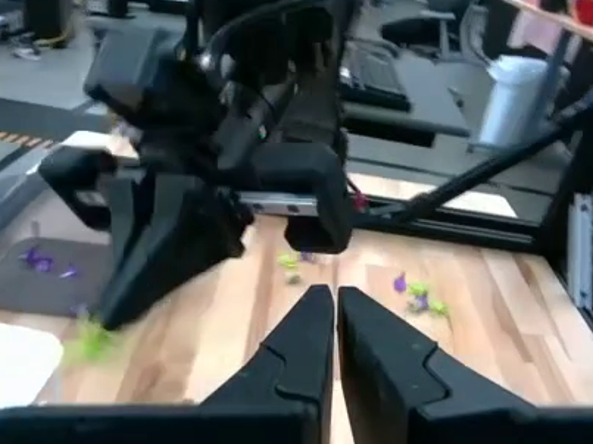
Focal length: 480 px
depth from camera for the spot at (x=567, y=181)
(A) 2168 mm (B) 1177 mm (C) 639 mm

C

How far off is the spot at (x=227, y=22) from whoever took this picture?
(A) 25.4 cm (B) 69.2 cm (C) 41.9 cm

A

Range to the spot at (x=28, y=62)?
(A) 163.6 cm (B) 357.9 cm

B

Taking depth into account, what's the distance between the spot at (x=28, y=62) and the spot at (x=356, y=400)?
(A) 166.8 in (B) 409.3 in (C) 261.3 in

A

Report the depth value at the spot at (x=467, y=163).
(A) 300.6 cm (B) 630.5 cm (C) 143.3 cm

A

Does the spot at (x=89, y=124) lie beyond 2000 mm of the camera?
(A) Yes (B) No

A

